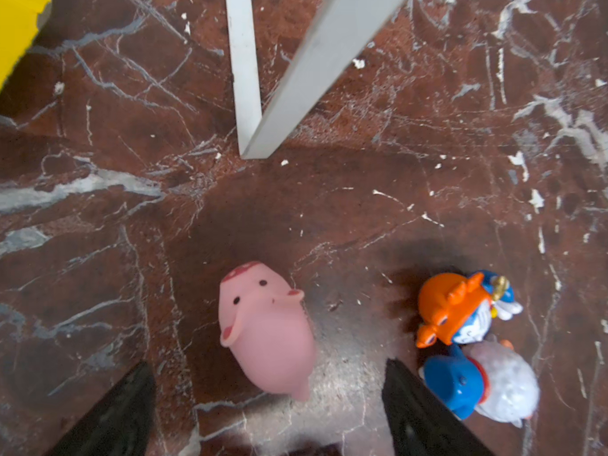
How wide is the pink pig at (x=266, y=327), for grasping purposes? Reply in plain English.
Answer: Just about 3.4 cm.
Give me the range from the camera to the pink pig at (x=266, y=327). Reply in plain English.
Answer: About 10.7 cm from the camera.
